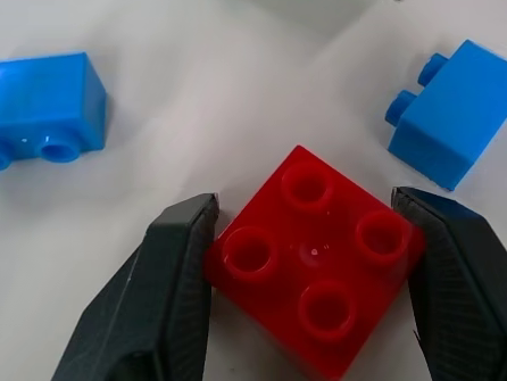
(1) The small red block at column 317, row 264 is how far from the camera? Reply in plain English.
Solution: From where the picture was taken, the small red block at column 317, row 264 is about 82 millimeters away.
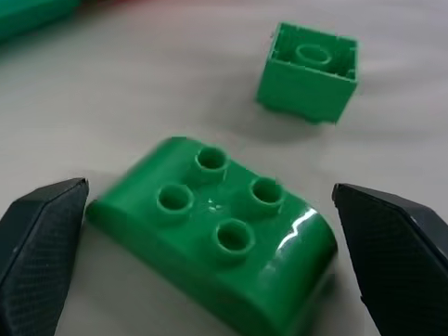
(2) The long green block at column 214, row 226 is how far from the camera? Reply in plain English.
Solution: From where the picture was taken, the long green block at column 214, row 226 is about 89 millimeters away.
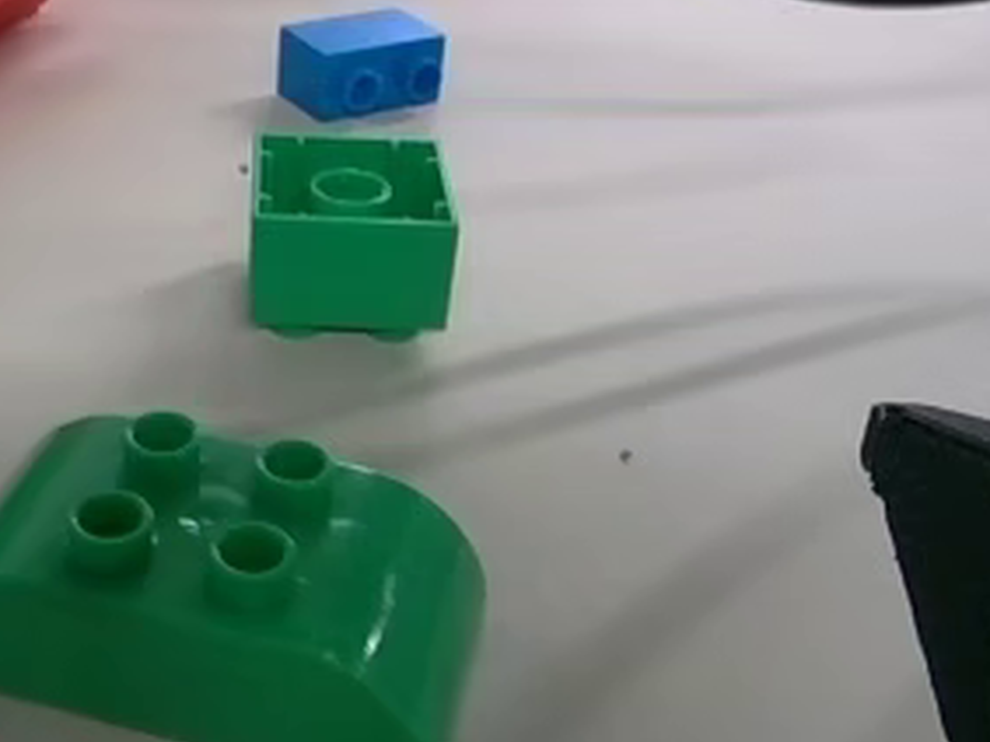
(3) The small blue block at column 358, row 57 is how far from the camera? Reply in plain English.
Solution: From where the picture was taken, the small blue block at column 358, row 57 is about 286 millimeters away.
